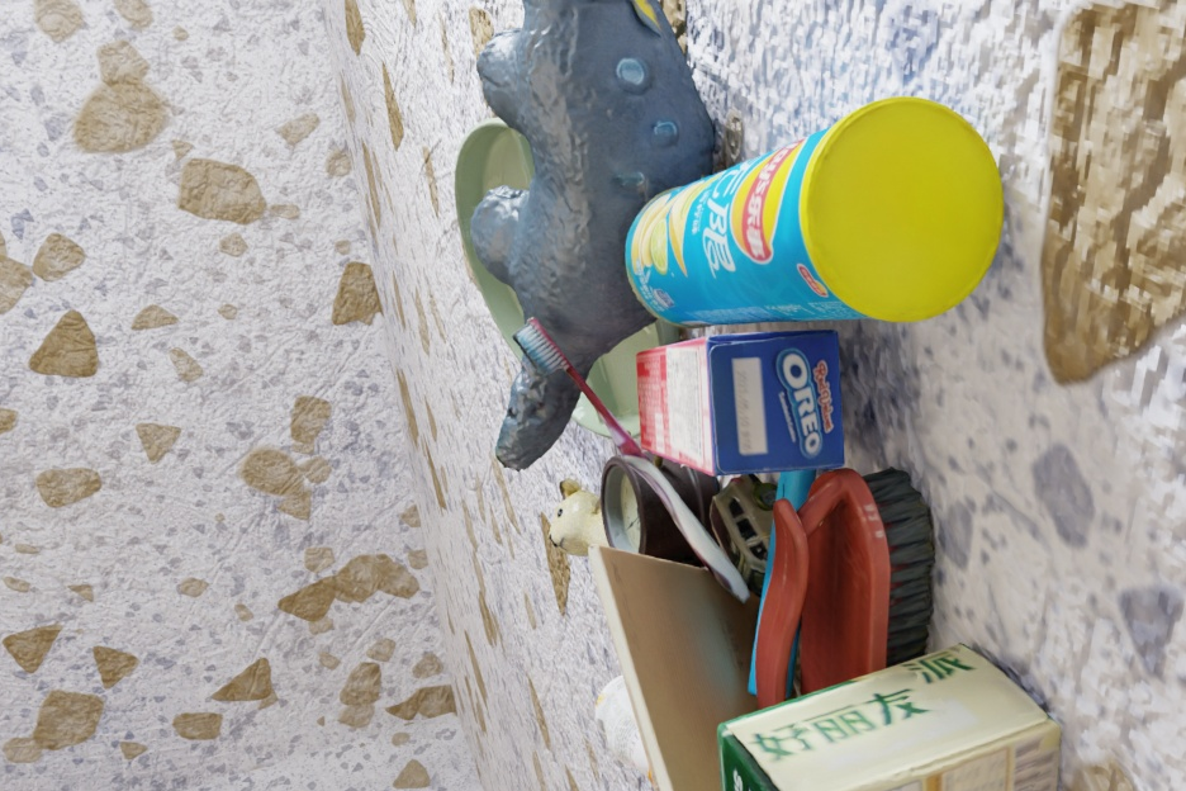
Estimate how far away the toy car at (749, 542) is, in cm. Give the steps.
Endpoints: (767, 481), (754, 597)
True span: about 6.2 cm
Apparent span = sqrt((767 - 754)^2 + (597 - 481)^2) = 117 px
Focal length: about 1160 px
Depth = focal length * true span / apparent span = 1160 * 6.2 / 117 = 61.5 cm
